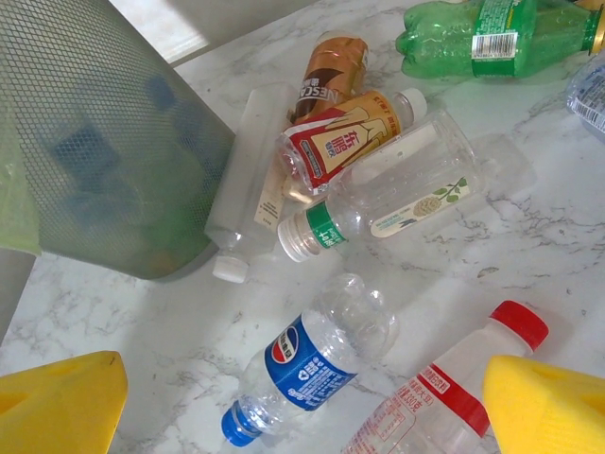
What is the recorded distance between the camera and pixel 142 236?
0.340 m

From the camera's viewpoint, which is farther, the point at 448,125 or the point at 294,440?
the point at 294,440

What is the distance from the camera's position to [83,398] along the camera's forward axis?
0.254 feet

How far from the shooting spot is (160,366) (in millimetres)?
388

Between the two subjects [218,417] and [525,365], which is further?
[218,417]

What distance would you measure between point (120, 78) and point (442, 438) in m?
0.318

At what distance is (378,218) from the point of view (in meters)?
0.273

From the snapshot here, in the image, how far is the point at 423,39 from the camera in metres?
0.317

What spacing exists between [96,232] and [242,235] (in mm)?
122

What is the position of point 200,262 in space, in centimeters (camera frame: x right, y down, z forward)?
(-11.3, 3.6, 41.6)

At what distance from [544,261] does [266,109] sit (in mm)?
278

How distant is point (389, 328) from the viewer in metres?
0.245

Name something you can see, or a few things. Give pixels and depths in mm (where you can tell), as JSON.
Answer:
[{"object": "red-capped clear bottle", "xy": [454, 398]}, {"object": "blue-labelled bottle", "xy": [312, 363], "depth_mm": 244}, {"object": "slim white bottle", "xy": [250, 181], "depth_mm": 352}]

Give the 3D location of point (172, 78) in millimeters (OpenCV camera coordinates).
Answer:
(-116, -135, 330)

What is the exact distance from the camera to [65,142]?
0.825 feet

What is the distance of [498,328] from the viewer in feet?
0.725

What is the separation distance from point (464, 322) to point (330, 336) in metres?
0.097
